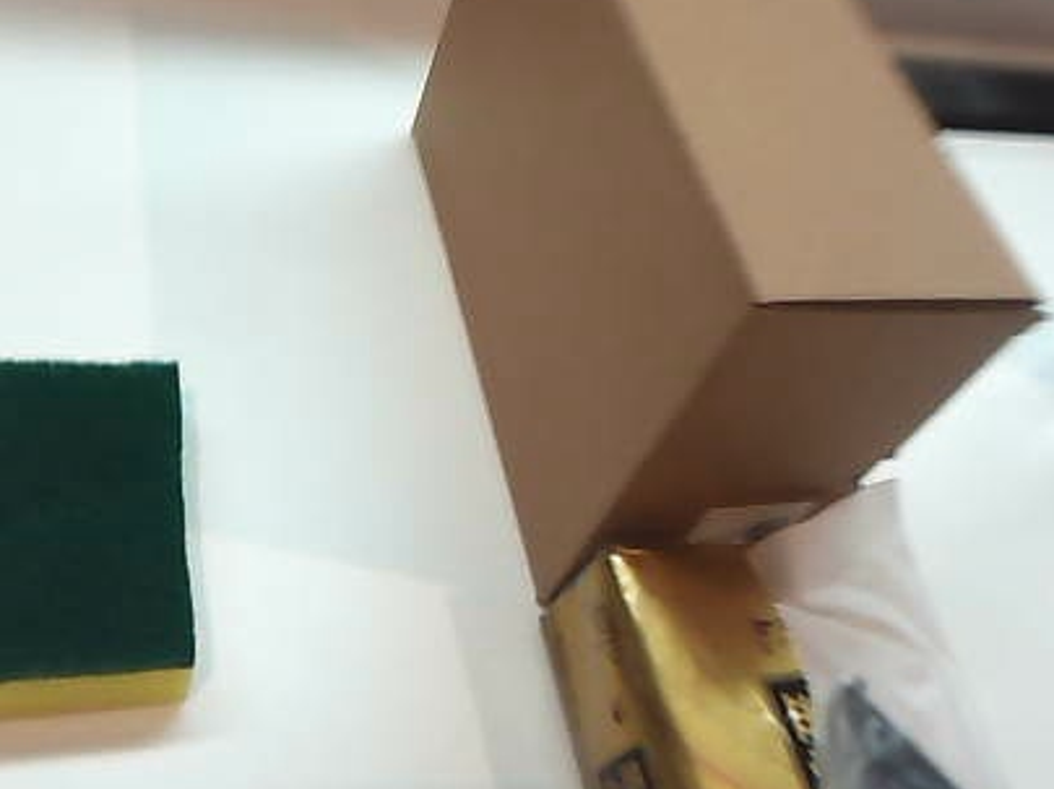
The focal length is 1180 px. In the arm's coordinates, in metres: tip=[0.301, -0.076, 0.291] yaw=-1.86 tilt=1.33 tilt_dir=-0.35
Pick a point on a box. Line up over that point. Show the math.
Box: pixel (703, 175)
Spot straight below the gripper: below the image
Offset right in the image ~ 0.091 m
Offset up in the image ~ 0.201 m
Image right, in the arm's axes = (cos(yaw), sin(yaw)) = (cos(-1.86), sin(-1.86)) = (-0.285, -0.958)
Image up, in the arm's axes = (-sin(yaw), cos(yaw)) = (0.958, -0.285)
Move = offset right * image right + offset up * image up = 0.091 * (-0.285, -0.958) + 0.201 * (0.958, -0.285) = (0.167, -0.144) m
New position = tip + move = (0.301, -0.076) + (0.167, -0.144) = (0.468, -0.220) m
Length of the move = sqrt(0.167**2 + (-0.144)**2) = 0.221 m
Lined up before moving (within 0.02 m)? 0.221 >= 0.02, so no
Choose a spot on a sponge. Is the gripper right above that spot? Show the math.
Sponge: pixel (61, 535)
Spot straight below the gripper: below the image
Offset right in the image ~ -0.059 m
Offset up in the image ~ 0.152 m
Image right, in the arm's axes = (cos(yaw), sin(yaw)) = (cos(-1.86), sin(-1.86)) = (-0.285, -0.958)
Image up, in the arm's axes = (-sin(yaw), cos(yaw)) = (0.958, -0.285)
Move = offset right * image right + offset up * image up = -0.059 * (-0.285, -0.958) + 0.152 * (0.958, -0.285) = (0.162, 0.013) m
New position = tip + move = (0.301, -0.076) + (0.162, 0.013) = (0.463, -0.063) m
Length of the move = sqrt(0.162**2 + 0.013**2) = 0.163 m
Lined up (within 0.02 m)? 0.163 >= 0.02, so no
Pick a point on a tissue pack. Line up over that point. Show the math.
Tissue pack: pixel (693, 725)
Spot straight below the gripper: below the image
Offset right in the image ~ 0.125 m
Offset up in the image ~ 0.110 m
Image right, in the arm's axes = (cos(yaw), sin(yaw)) = (cos(-1.86), sin(-1.86)) = (-0.285, -0.958)
Image up, in the arm's axes = (-sin(yaw), cos(yaw)) = (0.958, -0.285)
Move = offset right * image right + offset up * image up = 0.125 * (-0.285, -0.958) + 0.110 * (0.958, -0.285) = (0.070, -0.151) m
New position = tip + move = (0.301, -0.076) + (0.070, -0.151) = (0.371, -0.227) m
Length of the move = sqrt(0.070**2 + (-0.151)**2) = 0.166 m
Lined up before moving (within 0.02 m)? 0.166 >= 0.02, so no
